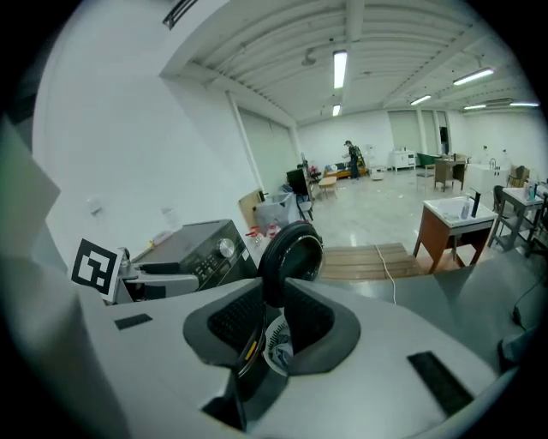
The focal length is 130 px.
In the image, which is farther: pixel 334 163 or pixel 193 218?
pixel 334 163

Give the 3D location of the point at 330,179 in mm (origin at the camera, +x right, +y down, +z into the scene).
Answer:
(1733, -1113, 3588)

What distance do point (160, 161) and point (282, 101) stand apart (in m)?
3.44

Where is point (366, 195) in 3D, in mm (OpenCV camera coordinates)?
(2438, -542, 2895)

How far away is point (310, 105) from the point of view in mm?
3207

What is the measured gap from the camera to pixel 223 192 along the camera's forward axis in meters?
1.48

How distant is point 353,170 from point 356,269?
15.647 ft

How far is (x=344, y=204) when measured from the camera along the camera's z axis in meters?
2.86

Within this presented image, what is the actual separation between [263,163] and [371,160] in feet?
14.99

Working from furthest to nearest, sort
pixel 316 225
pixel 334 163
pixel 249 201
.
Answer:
pixel 334 163 → pixel 316 225 → pixel 249 201

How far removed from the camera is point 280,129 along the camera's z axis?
3.88m

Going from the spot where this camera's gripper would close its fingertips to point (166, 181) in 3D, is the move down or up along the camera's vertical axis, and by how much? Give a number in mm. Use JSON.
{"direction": "up", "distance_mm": 355}

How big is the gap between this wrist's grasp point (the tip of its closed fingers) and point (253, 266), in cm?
48.9

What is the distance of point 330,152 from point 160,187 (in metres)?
5.63

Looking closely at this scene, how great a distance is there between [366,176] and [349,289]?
535.8 cm

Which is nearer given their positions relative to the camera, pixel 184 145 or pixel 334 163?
pixel 184 145

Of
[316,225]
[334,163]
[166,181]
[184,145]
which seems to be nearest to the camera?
[166,181]

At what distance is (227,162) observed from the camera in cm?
155.8

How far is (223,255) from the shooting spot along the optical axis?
16.17 inches

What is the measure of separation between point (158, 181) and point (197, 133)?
72.1 cm

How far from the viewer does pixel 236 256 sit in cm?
47.5

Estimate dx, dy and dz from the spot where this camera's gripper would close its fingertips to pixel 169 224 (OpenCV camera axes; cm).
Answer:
(-55.8, -1.2, 48.9)

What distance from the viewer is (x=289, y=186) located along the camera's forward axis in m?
3.05

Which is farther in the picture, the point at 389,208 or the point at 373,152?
the point at 373,152

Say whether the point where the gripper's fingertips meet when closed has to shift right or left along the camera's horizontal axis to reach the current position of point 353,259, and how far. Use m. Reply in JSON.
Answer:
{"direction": "right", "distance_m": 0.846}

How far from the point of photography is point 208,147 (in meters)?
1.30

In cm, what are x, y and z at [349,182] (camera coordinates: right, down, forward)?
(290.0, -130.7, 436.5)
